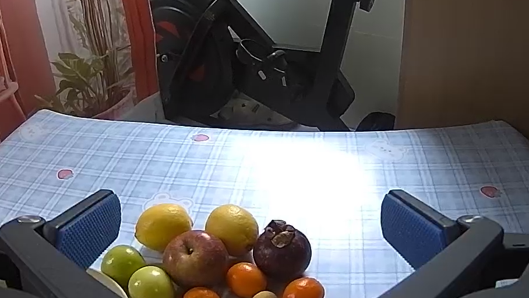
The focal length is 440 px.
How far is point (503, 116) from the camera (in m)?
0.66
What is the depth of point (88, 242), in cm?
11.2
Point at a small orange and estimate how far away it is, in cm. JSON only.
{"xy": [243, 277], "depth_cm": 40.1}
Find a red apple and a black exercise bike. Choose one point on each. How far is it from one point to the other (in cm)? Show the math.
Red apple: pixel (194, 256), depth ≈ 40.3 cm
Black exercise bike: pixel (211, 48), depth ≈ 139.6 cm
Offset across the image ≈ 30.8 cm
Depth offset = 139.6 − 40.3 = 99.3 cm
Straight-line distance = √(offset across the image² + depth offset²) = √(30.8² + 99.3²) = 104.0 cm
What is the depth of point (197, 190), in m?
0.58
